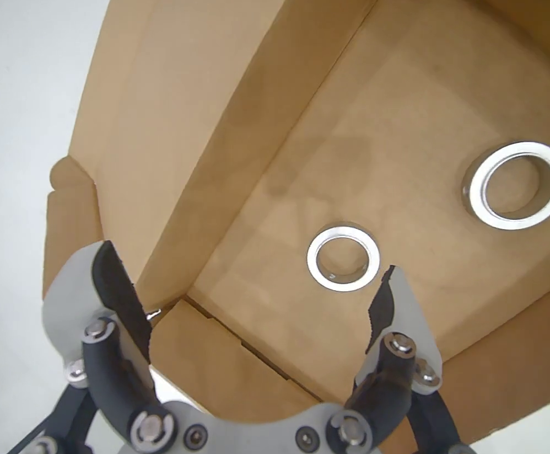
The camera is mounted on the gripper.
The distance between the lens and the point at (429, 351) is 3 inches.
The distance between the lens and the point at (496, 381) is 6 inches.
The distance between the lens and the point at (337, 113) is 7 inches.
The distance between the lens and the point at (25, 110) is 43 inches.
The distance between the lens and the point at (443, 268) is 7 inches.
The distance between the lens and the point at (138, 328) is 3 inches.
